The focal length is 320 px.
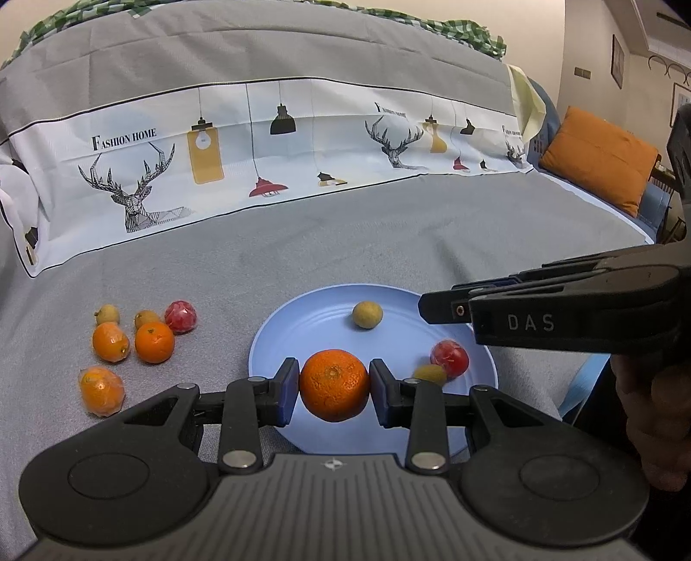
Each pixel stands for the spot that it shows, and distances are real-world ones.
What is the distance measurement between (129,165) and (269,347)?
18.53 inches

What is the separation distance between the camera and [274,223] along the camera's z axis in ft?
1.581

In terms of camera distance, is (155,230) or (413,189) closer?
(155,230)

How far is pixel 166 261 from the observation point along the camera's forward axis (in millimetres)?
380

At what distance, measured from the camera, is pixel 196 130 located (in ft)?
1.696

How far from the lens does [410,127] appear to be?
751 mm

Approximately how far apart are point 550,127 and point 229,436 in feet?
5.701

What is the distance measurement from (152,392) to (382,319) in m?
0.222

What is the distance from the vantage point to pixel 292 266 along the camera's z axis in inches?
15.48

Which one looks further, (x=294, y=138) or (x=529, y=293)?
(x=294, y=138)

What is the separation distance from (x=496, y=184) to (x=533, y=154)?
0.646 meters

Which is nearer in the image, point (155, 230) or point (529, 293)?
point (529, 293)

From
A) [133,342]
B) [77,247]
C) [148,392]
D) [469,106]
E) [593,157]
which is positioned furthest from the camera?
[593,157]

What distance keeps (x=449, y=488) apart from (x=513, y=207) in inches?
29.90

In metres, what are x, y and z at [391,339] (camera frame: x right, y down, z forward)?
(0.050, 0.047, 0.294)

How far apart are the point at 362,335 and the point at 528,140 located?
1.236m

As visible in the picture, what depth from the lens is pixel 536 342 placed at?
9.5 cm

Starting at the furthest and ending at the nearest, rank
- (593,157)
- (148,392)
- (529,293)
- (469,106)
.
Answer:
(593,157)
(469,106)
(148,392)
(529,293)

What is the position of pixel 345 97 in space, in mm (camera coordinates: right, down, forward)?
(17, -431, 634)

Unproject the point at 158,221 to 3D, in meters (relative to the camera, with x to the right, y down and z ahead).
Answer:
(-0.301, -0.112, 0.472)

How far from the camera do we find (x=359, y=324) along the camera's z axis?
0.979ft

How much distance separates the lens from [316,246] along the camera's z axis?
1.419 ft

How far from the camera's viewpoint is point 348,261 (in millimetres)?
409
